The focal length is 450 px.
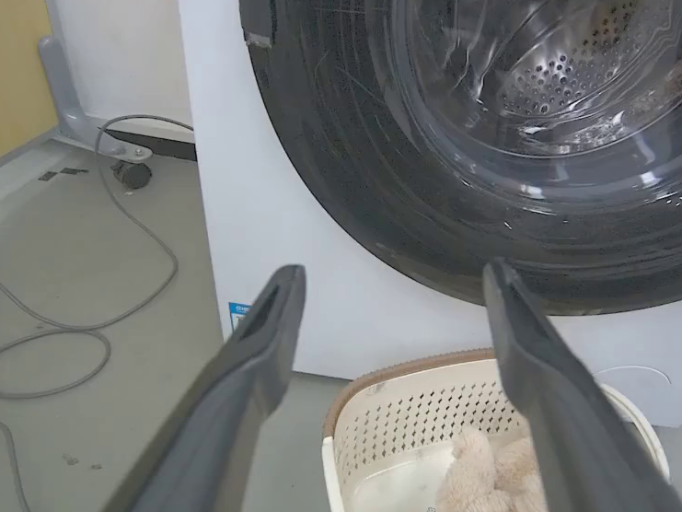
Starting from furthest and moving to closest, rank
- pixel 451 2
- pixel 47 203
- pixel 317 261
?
pixel 47 203 → pixel 317 261 → pixel 451 2

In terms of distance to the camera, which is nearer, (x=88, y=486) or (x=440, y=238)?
(x=440, y=238)

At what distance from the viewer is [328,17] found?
31.2 cm

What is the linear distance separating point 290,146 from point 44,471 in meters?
0.474

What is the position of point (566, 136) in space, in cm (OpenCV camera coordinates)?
(20.7, -11.0, 39.0)

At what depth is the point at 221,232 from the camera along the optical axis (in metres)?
0.479

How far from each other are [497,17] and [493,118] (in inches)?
3.31

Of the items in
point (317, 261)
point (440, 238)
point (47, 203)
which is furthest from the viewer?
point (47, 203)

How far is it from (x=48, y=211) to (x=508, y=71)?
0.895m

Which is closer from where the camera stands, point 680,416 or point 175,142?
point 680,416

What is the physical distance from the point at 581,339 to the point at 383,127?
12.90 inches

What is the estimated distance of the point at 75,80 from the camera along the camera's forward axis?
103.0 cm

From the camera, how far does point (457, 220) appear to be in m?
0.395

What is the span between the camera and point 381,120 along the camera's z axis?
36.3 centimetres

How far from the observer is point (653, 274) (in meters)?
0.373

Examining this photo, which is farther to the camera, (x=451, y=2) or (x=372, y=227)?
(x=372, y=227)

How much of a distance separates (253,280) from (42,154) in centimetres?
76.4

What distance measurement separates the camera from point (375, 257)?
42.2 cm

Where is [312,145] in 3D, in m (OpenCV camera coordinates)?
(-0.022, -0.087, 0.363)

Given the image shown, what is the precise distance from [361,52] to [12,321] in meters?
0.667

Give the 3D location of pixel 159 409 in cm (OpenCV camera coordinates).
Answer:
(-22.6, 19.4, 60.4)

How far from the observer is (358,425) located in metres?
0.480

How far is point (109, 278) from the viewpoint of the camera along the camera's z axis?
789mm
